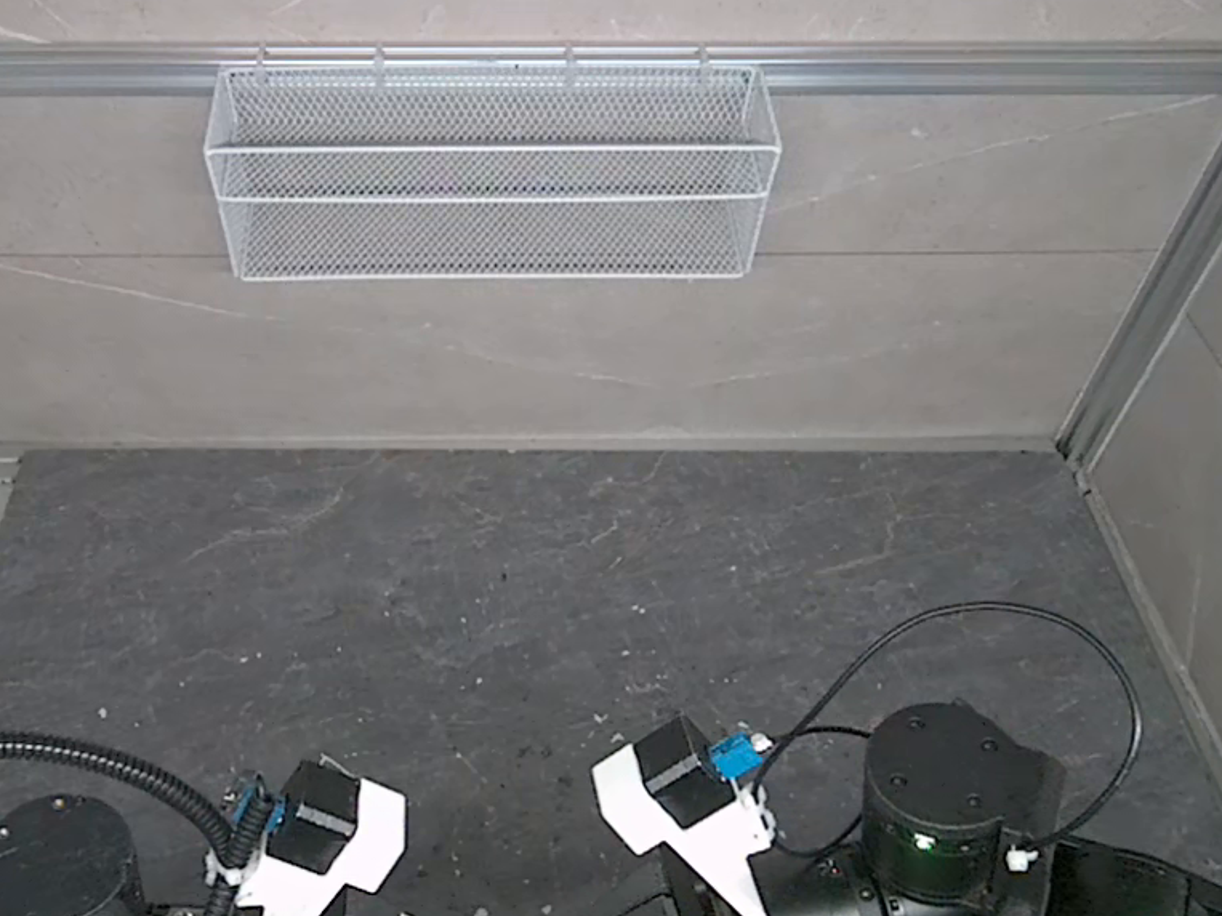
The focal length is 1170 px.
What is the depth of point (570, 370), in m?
1.193
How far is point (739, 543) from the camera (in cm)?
115.2
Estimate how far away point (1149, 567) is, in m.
1.180
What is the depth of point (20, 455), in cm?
124.7
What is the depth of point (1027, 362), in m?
1.193
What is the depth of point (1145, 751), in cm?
100.7
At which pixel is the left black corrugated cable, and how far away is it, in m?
(165, 798), 0.430 m
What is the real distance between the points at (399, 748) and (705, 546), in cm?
37.1
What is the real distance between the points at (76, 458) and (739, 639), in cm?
70.3
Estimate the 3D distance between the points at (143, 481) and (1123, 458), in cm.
103.1
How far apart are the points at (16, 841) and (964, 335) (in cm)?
103.5
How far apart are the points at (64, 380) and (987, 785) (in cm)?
101.3
